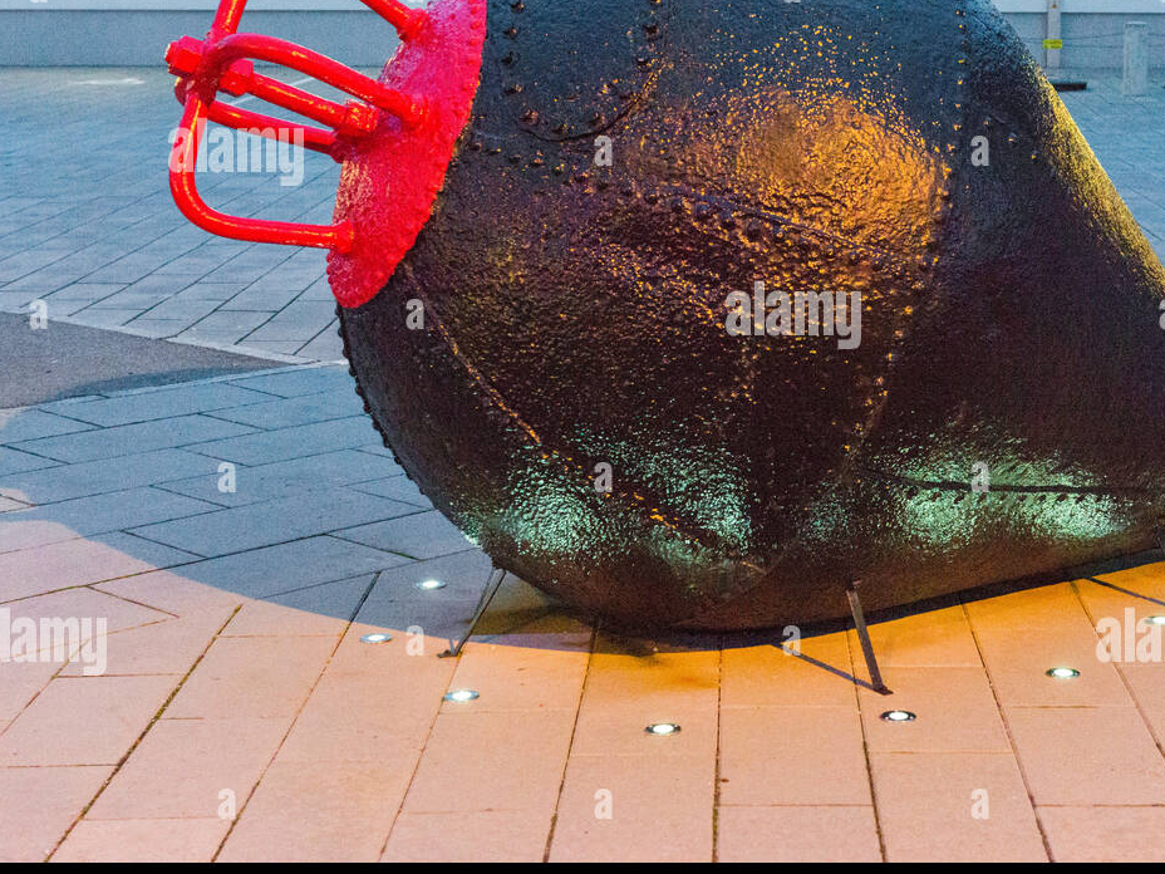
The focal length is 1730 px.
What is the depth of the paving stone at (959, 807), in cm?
323.6
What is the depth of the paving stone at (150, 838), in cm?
312.5
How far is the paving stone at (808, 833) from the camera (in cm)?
314.8
